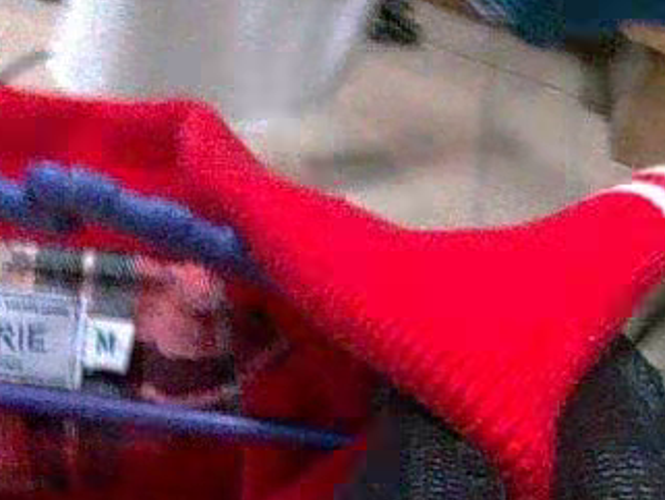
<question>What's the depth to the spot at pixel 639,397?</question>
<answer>72mm</answer>
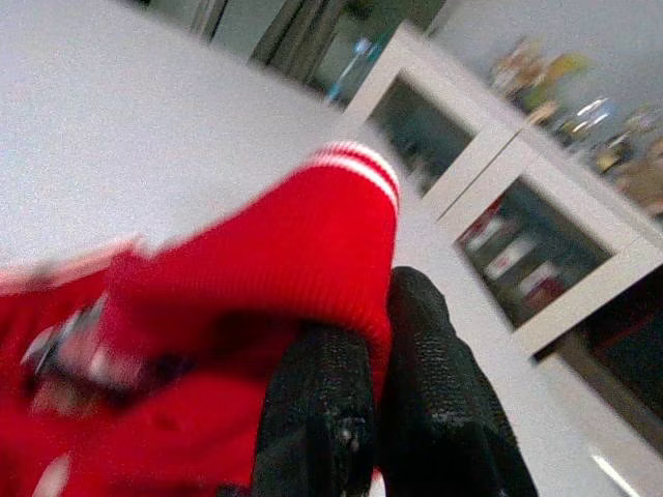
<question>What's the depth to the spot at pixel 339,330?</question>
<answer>65mm</answer>
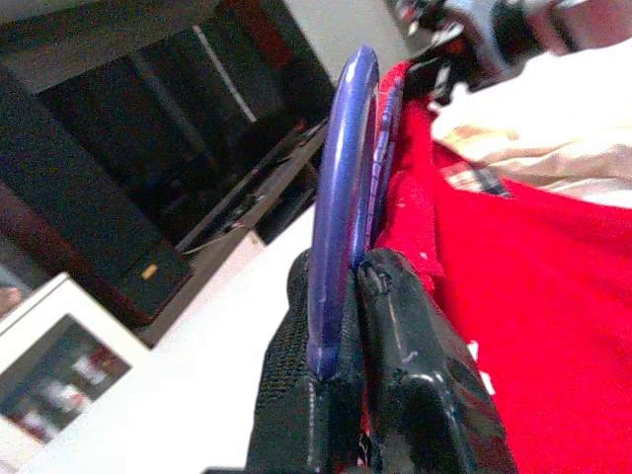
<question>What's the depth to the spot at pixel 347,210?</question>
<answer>61mm</answer>
